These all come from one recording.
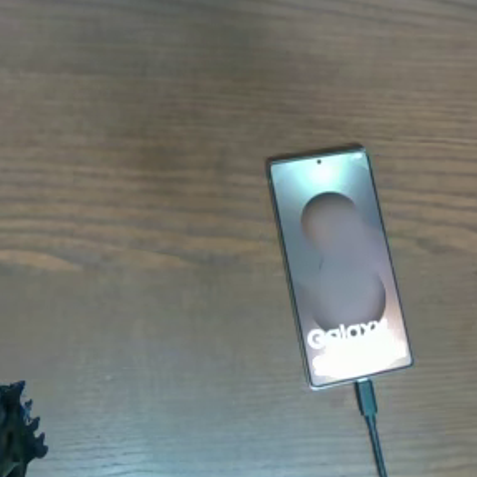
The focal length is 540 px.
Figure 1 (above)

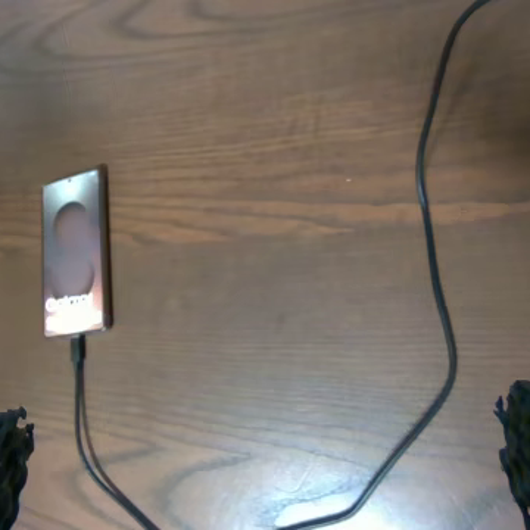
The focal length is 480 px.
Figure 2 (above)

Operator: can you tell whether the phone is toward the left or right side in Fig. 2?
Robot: Left
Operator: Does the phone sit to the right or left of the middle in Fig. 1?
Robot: Right
